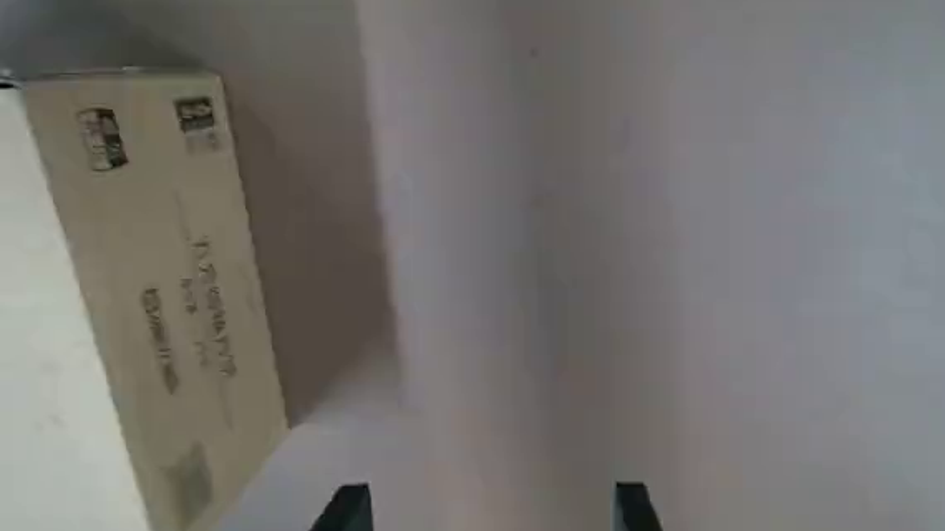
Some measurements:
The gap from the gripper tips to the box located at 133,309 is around 36.8 centimeters.
